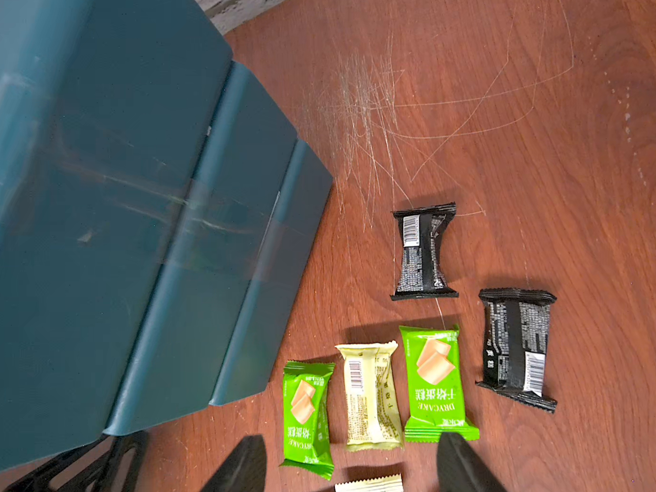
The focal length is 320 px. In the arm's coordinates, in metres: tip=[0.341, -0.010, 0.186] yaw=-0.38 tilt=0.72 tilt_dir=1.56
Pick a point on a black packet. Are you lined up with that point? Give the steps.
Black packet: at (423, 223)
Going straight down, the gripper lands at: (420, 387)
Error right in the image ~ 0.008 m
Error up in the image ~ 0.118 m
Image right, in the arm's axes = (cos(yaw), sin(yaw)) = (cos(-0.38), sin(-0.38)) = (0.929, -0.371)
Image up, in the arm's axes = (-sin(yaw), cos(yaw)) = (0.371, 0.929)
Move = error right * image right + error up * image up = 0.008 * (0.929, -0.371) + 0.118 * (0.371, 0.929) = (0.051, 0.107) m
New position = tip + move = (0.341, -0.010) + (0.051, 0.107) = (0.392, 0.097) m
Distance to move = sqrt(0.051**2 + 0.107**2) = 0.119 m
Lined up (within 0.02 m)? 0.119 >= 0.02, so no
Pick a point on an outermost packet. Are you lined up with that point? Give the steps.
Outermost packet: at (373, 414)
Going straight down, the gripper lands at: (420, 387)
Error right in the image ~ -0.035 m
Error up in the image ~ -0.019 m
Image right, in the arm's axes = (cos(yaw), sin(yaw)) = (cos(-0.38), sin(-0.38)) = (0.929, -0.371)
Image up, in the arm's axes = (-sin(yaw), cos(yaw)) = (0.371, 0.929)
Move = error right * image right + error up * image up = -0.035 * (0.929, -0.371) + (-0.019) * (0.371, 0.929) = (-0.040, -0.005) m
New position = tip + move = (0.341, -0.010) + (-0.040, -0.005) = (0.301, -0.015) m
Distance to move = sqrt((-0.040)**2 + (-0.005)**2) = 0.040 m
Lined up (within 0.02 m)? 0.040 >= 0.02, so no
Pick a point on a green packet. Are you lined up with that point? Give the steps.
Green packet: at (307, 438)
Going straight down, the gripper lands at: (420, 387)
Error right in the image ~ -0.092 m
Error up in the image ~ -0.040 m
Image right, in the arm's axes = (cos(yaw), sin(yaw)) = (cos(-0.38), sin(-0.38)) = (0.929, -0.371)
Image up, in the arm's axes = (-sin(yaw), cos(yaw)) = (0.371, 0.929)
Move = error right * image right + error up * image up = -0.092 * (0.929, -0.371) + (-0.040) * (0.371, 0.929) = (-0.100, -0.003) m
New position = tip + move = (0.341, -0.010) + (-0.100, -0.003) = (0.241, -0.013) m
Distance to move = sqrt((-0.100)**2 + (-0.003)**2) = 0.100 m
Lined up (within 0.02 m)? 0.100 >= 0.02, so no
